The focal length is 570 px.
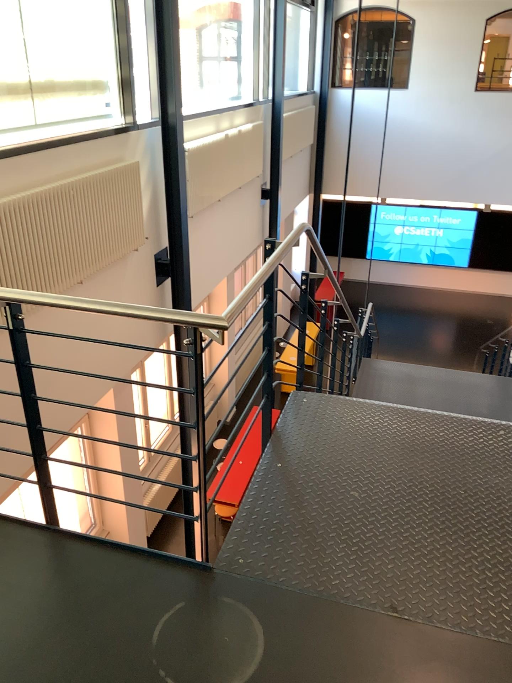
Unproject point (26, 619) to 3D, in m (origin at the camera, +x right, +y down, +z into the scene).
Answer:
(-0.74, 0.92, 1.84)

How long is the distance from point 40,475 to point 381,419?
65.4 inches

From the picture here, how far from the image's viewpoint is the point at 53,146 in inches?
157

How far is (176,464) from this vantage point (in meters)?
2.12

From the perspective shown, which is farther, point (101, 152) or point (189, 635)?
point (101, 152)

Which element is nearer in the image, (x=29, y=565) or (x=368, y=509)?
(x=29, y=565)

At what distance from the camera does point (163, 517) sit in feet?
6.90

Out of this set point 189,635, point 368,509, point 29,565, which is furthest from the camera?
point 368,509

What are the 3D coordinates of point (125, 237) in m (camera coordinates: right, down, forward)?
(-1.10, -0.82, 4.81)

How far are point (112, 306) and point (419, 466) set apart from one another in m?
1.61

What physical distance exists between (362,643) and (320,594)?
0.68ft

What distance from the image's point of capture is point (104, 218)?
177 inches

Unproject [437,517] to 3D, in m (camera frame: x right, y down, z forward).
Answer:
(0.73, 0.73, 2.26)

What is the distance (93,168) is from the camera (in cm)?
436

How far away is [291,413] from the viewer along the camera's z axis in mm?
2936

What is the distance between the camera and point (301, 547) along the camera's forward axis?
6.94 ft

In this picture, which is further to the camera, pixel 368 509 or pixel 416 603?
pixel 368 509

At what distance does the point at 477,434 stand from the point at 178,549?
5.18 feet

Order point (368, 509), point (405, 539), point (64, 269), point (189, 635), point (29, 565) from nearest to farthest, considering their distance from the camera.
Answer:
point (189, 635) → point (29, 565) → point (405, 539) → point (368, 509) → point (64, 269)

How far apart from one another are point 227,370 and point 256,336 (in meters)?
0.46

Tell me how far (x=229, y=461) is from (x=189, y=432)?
0.43 meters

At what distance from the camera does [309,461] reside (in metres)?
2.59

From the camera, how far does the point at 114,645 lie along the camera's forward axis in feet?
5.70
